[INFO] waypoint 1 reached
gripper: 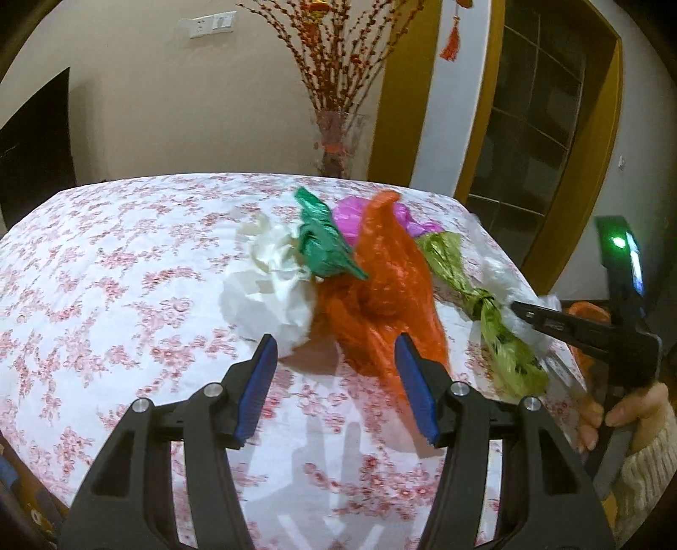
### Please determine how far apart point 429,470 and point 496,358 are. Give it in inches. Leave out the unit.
4

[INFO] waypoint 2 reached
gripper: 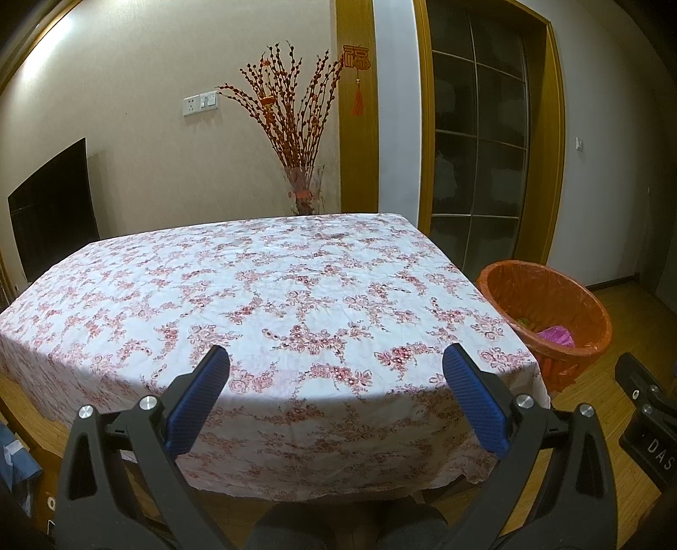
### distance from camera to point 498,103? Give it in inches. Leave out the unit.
44

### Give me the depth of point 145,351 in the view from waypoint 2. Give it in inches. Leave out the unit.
9

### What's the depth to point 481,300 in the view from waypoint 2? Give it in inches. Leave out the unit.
13

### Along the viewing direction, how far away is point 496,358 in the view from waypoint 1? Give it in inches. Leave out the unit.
7

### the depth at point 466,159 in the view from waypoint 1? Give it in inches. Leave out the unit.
32

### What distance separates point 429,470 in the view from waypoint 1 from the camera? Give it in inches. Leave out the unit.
5

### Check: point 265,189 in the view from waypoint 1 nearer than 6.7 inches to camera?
no

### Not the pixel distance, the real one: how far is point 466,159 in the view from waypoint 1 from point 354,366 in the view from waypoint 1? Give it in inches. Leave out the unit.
37

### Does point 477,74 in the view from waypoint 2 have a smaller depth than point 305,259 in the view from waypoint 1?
no

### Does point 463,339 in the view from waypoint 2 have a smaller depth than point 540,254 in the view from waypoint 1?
yes

